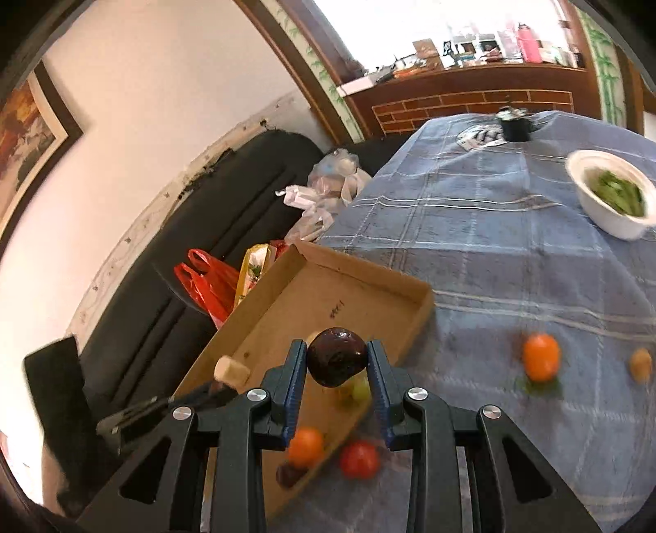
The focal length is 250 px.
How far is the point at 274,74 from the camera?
1.181 m

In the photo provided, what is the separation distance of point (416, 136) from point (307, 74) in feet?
3.842

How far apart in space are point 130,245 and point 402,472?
4.329ft

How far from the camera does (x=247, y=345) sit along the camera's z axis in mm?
310

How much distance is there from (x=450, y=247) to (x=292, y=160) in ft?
3.767

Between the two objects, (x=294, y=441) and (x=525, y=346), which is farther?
(x=294, y=441)

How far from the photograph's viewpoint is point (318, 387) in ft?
0.757

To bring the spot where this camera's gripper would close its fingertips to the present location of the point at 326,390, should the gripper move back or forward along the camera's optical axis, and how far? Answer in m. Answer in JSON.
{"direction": "forward", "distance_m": 0.094}

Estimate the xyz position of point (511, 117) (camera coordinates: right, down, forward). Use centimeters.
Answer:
(31.4, -29.3, 29.2)

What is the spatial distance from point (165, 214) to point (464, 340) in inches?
51.46

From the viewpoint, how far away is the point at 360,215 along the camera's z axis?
0.376m

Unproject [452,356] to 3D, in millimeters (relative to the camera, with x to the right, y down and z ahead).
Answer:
(101, 64, 195)

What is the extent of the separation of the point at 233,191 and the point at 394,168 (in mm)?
879

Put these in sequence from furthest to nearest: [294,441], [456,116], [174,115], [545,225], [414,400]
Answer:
[174,115]
[456,116]
[545,225]
[294,441]
[414,400]

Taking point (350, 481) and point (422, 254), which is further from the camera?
point (422, 254)

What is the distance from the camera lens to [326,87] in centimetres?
120.4

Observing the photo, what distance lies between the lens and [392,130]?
3.682 ft

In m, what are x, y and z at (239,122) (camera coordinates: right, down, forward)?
(-0.555, -0.924, 1.176)

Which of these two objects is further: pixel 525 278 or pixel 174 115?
pixel 174 115

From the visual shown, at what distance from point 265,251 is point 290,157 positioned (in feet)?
2.016

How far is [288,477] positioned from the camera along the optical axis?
16.3 centimetres

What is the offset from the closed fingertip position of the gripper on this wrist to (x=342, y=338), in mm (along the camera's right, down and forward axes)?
(2, -10, -13)

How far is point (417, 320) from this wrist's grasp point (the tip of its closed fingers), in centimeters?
9.4

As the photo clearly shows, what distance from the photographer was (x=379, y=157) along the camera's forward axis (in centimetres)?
100.7

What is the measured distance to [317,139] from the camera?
1528 mm

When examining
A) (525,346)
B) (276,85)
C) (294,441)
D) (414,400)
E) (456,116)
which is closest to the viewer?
(414,400)

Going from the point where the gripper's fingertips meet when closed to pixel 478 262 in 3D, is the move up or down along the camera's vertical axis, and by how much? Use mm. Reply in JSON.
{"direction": "up", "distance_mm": 57}
